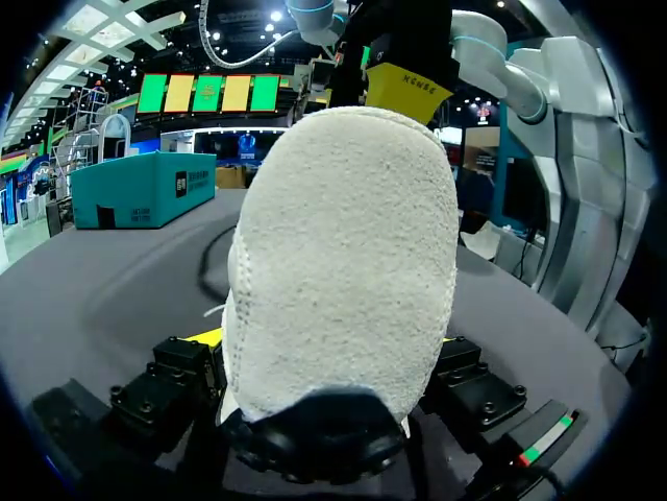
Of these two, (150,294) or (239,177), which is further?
(239,177)

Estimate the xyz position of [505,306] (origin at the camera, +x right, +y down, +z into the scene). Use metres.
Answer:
(0.218, 0.068, 0.195)

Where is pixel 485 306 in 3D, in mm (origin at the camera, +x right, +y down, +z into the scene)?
(180, 64, 196)

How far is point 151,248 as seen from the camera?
0.24 m

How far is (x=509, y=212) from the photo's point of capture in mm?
966

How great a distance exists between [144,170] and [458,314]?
502 millimetres

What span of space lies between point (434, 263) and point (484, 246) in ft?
7.50

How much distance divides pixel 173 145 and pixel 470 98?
686.1 centimetres

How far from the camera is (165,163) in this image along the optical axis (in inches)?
12.02

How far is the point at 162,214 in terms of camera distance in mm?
324

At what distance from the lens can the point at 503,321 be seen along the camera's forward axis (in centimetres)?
16.7

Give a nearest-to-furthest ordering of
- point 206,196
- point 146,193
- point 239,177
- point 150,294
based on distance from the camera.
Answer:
point 150,294
point 146,193
point 206,196
point 239,177

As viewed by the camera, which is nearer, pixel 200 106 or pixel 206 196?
pixel 206 196

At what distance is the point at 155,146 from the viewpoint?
13.436 feet

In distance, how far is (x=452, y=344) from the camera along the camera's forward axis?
70 mm

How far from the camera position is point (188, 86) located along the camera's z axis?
11.851 ft

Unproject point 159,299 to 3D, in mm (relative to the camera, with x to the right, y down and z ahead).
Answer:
(-150, 44, 154)

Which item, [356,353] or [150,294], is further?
[150,294]

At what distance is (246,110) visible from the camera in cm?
460.2

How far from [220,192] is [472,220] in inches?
128.64

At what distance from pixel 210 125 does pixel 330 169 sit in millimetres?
6126

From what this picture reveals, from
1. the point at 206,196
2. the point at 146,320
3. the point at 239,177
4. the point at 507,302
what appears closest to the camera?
the point at 146,320

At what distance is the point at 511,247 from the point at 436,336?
1.20 m
